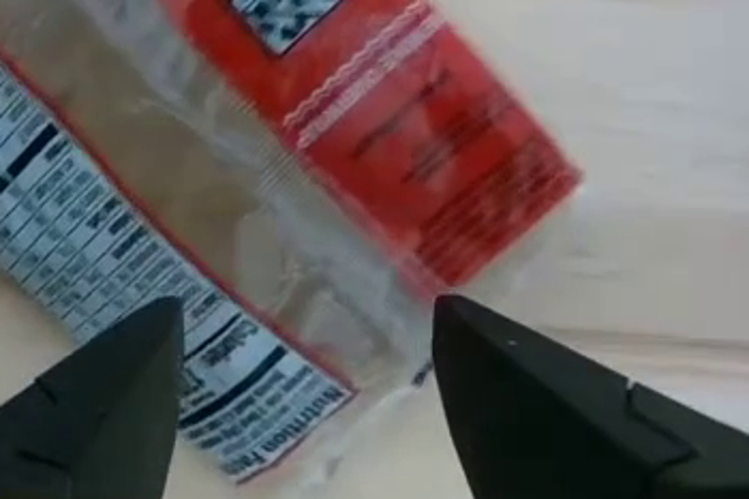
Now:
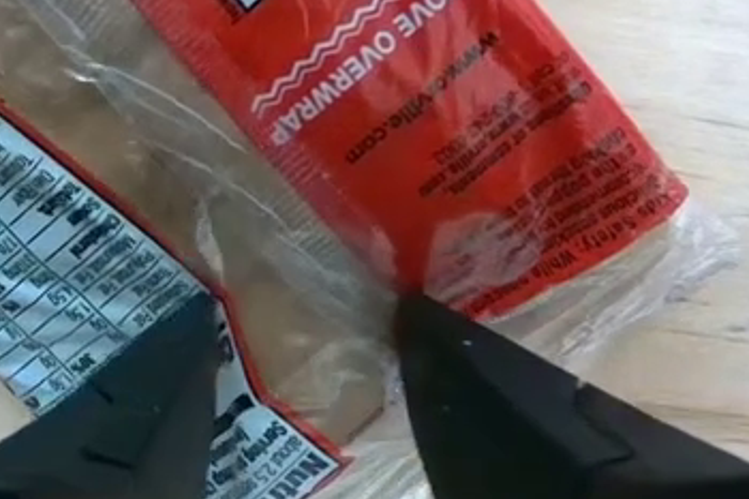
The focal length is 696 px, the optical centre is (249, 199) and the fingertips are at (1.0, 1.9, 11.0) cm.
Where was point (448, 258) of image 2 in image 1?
[424, 231]
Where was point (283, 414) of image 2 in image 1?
[308, 356]
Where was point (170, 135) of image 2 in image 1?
[225, 142]
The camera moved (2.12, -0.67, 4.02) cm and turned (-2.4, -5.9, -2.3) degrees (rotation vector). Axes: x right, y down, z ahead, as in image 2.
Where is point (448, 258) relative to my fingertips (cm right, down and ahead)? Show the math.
In image 1: (424, 231)
Lens distortion: small
Corrected for the turn = (424, 231) rotated by (2.4, 5.9, 2.3) degrees = (501, 211)
Parallax in x = 501 - 448 = 53 px
Pixels from centre = 501 - 249 = 252 px
Depth = (focal length × move right - pixels from centre × move ahead) / parallax = (696 × 2.12 - 252 × 4.02) / 53 = (1475.52 - 1013.04) / 53 = 462.48 / 53 = 8.7 cm
Right of the camera = (x - centre x) × depth / focal length = (448 - 249) × 8.7 / 696 = 2.5 cm
Down from the camera = (y - centre y) × depth / focal length = (258 - 199) × 8.7 / 696 = 0.7 cm
From the fingertips = (right, down, depth) - fingertips = (2.5, 0.7, 8.7) - (1.0, 1.9, 11.0) = (1.5, -1.2, -2.3) cm
Is that point where the fingertips would close? maybe
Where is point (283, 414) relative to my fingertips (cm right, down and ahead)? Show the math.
In image 1: (308, 356)
Lens distortion: small
Corrected for the turn = (308, 356) rotated by (2.4, 5.9, 2.3) degrees = (374, 331)
Parallax in x = 374 - 283 = 91 px
Pixels from centre = 374 - 249 = 125 px
Depth = (focal length × move right - pixels from centre × move ahead) / parallax = (696 × 2.12 - 125 × 4.02) / 91 = (1475.52 - 502.5) / 91 = 973.02 / 91 = 10.7 cm
Right of the camera = (x - centre x) × depth / focal length = (283 - 249) × 10.7 / 696 = 0.5 cm
Down from the camera = (y - centre y) × depth / focal length = (414 - 199) × 10.7 / 696 = 3.3 cm
From the fingertips = (right, down, depth) - fingertips = (0.5, 3.3, 10.7) - (1.0, 1.9, 11.0) = (-0.5, 1.4, -0.3) cm
Is that point where the fingertips would close? maybe
